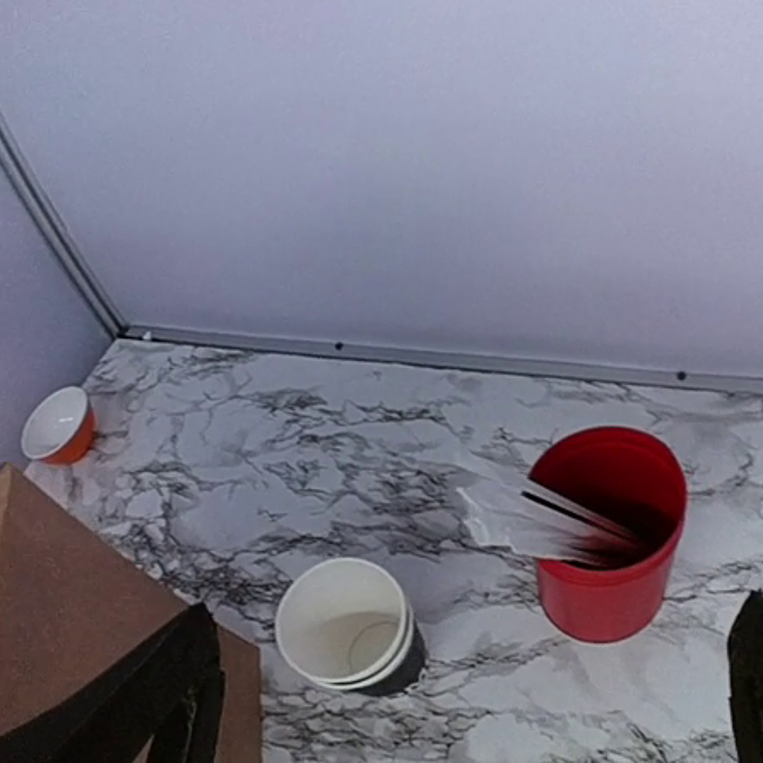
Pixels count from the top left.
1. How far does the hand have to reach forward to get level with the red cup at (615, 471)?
Approximately 26.0 centimetres
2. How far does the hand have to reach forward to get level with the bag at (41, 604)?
Approximately 7.6 centimetres
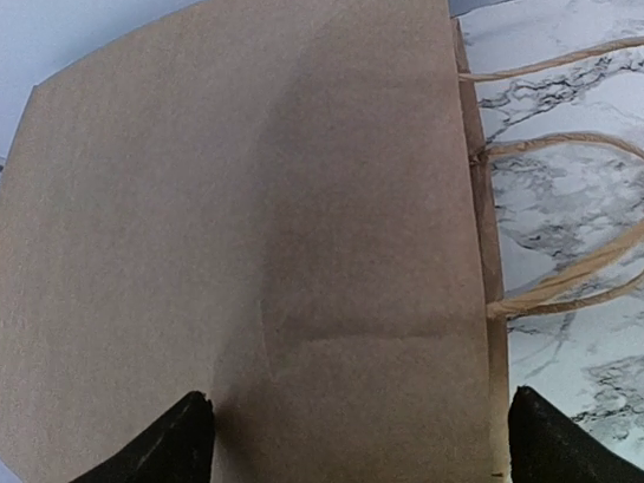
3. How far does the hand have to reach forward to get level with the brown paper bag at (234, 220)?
Approximately 5.2 centimetres
